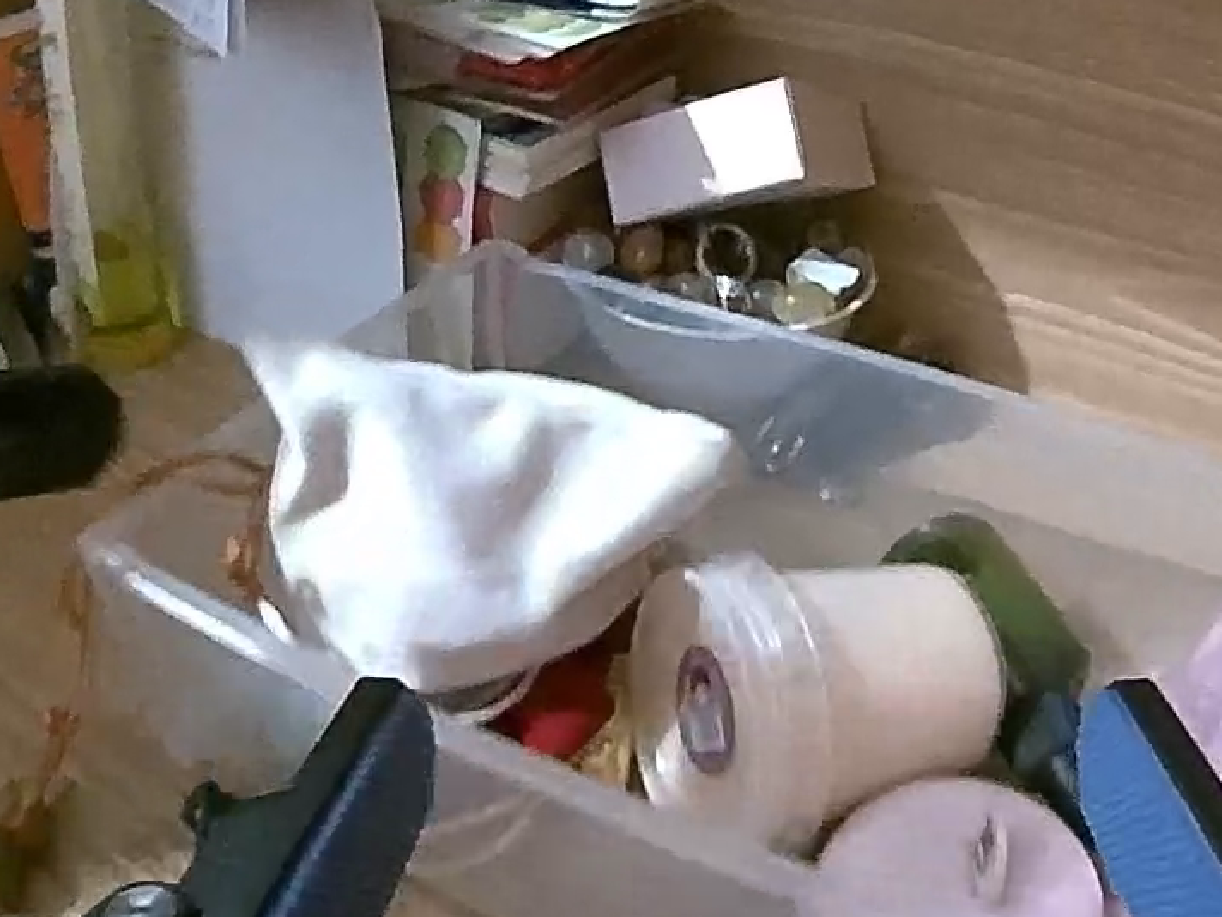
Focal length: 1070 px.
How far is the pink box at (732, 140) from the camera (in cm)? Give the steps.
Real span ~ 3.7 cm
Opposite edges: (725, 92), (743, 206)
Apparent span = sqrt((743 - 725)**2 + (206 - 92)**2) = 115 px
Distance = focal length * real span / apparent span = 1070 * 3.7 / 115 = 34.4 cm
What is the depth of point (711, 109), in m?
0.33
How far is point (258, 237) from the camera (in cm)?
36.3
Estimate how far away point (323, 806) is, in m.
0.08
